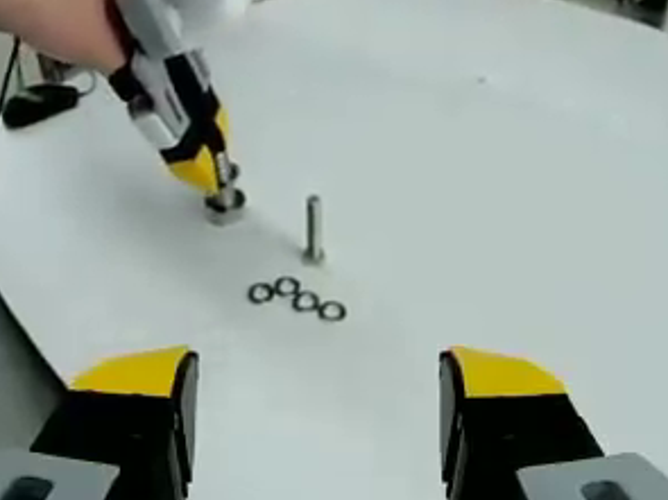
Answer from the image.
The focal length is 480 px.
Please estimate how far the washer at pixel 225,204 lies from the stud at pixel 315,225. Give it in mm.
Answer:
89 mm
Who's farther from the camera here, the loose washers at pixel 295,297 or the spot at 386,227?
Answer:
The spot at 386,227
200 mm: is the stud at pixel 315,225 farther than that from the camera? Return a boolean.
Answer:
True
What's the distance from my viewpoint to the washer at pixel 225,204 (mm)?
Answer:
385 mm
